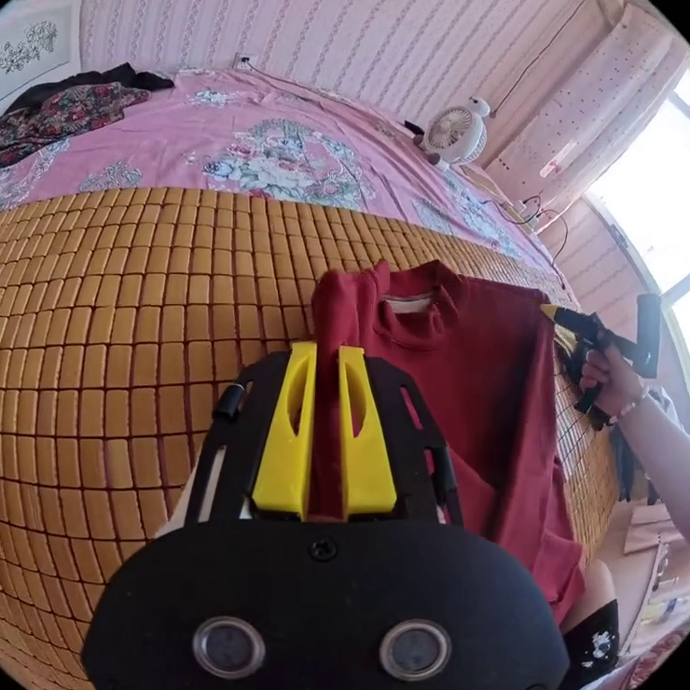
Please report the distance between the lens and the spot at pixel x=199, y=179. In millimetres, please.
272mm from the camera.
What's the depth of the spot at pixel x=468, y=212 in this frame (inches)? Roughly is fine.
Looks like 25in.
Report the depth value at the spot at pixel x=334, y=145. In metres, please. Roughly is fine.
Depth: 0.48m.
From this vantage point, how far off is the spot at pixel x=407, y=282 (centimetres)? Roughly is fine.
Estimated at 32cm.
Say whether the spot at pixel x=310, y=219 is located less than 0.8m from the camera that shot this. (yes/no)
Yes.
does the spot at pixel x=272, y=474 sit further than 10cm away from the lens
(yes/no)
No.
